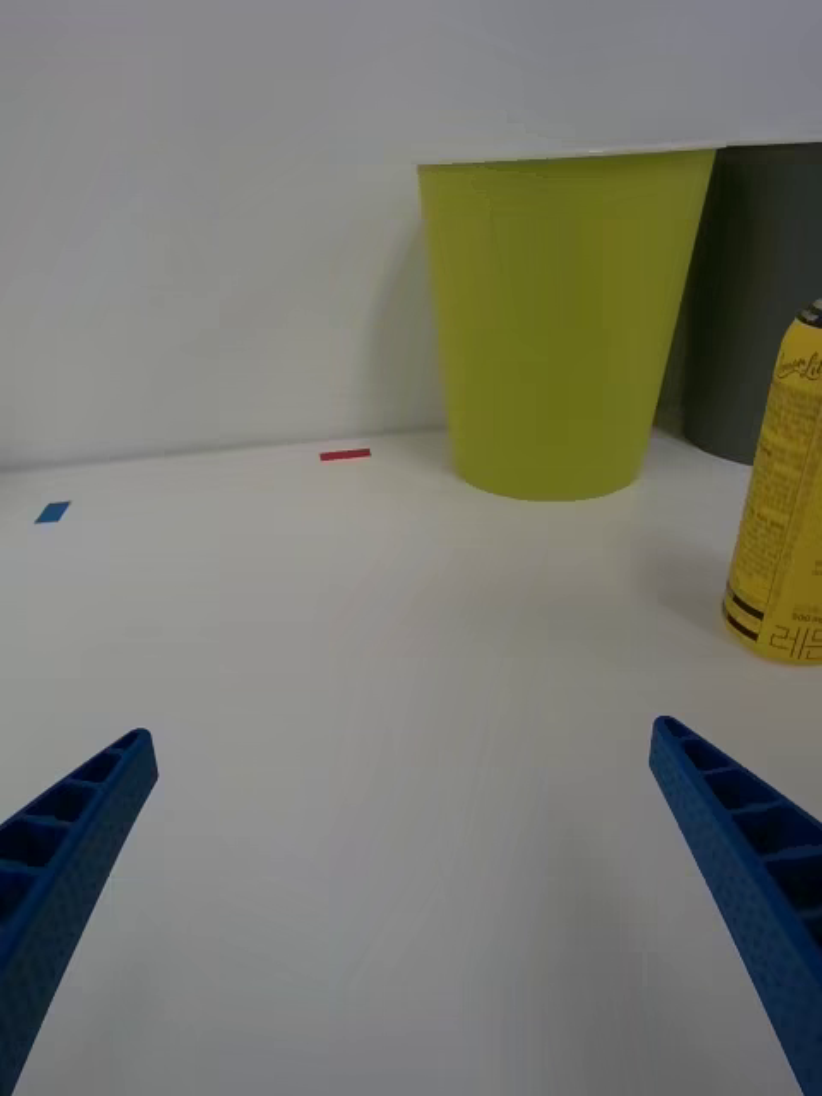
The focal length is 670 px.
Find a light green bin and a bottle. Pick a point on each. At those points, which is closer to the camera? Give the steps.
Light green bin: at (555, 317), depth: about 43.1 cm
Bottle: at (774, 588), depth: about 32.4 cm
Compare the depths: 32.4 < 43.1
Answer: bottle
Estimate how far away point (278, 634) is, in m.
0.383
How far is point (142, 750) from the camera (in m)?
0.156
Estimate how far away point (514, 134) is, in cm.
53.4
